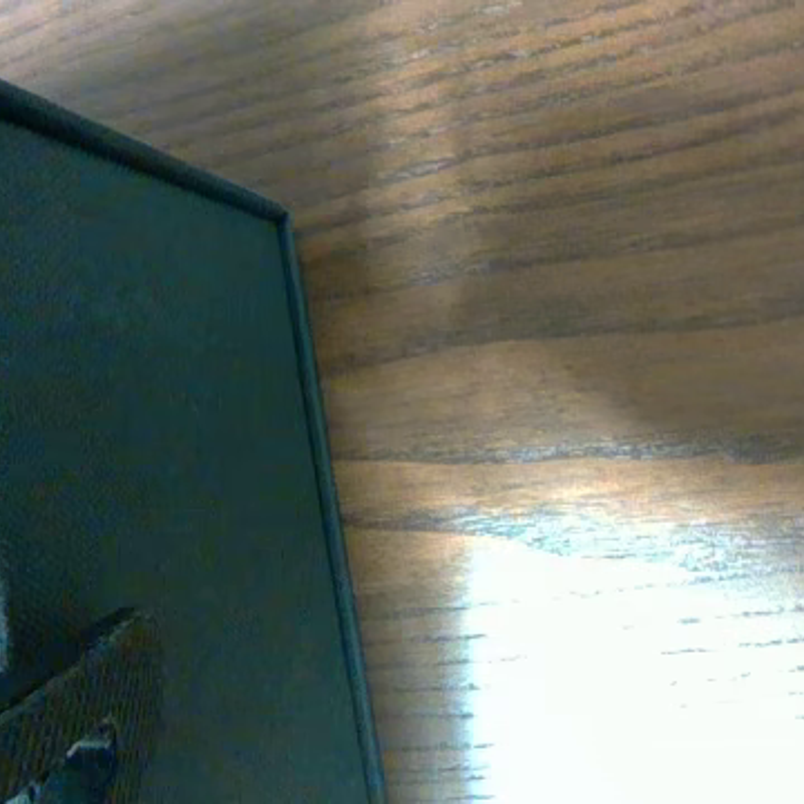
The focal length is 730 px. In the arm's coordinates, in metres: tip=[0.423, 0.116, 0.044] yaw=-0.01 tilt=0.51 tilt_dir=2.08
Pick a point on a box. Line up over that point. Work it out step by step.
Box: pixel (65, 465)
Going straight down, the gripper lands at: (572, 576)
Offset right in the image ≈ -0.054 m
Offset up in the image ≈ 0.025 m
Image right, in the arm's axes = (cos(yaw), sin(yaw)) = (cos(-0.01), sin(-0.01)) = (1.000, -0.010)
Image up, in the arm's axes = (-sin(yaw), cos(yaw)) = (0.010, 1.000)
Move = offset right × image right + offset up × image up = -0.054 × (1.000, -0.010) + 0.025 × (0.010, 1.000) = (-0.054, 0.026) m
New position = tip + move = (0.423, 0.116) + (-0.054, 0.026) = (0.369, 0.142) m
Distance to move = √((-0.054)² + 0.026²) = 0.060 m
Already lined up (within 0.02 m)? 0.060 ≥ 0.02, so no
